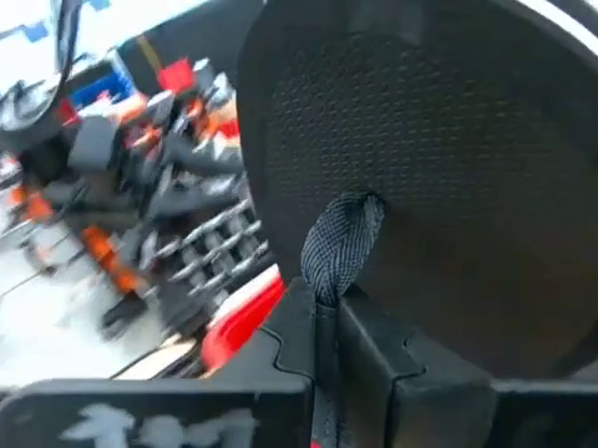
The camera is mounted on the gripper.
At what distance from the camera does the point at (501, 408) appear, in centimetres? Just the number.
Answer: 3.5
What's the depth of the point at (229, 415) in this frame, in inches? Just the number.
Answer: 1.4
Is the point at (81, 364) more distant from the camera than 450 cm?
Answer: No.
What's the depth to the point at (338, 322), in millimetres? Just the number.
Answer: 88
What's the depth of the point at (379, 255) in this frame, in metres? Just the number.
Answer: 0.118
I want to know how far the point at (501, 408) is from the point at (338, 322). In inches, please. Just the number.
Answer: 2.1
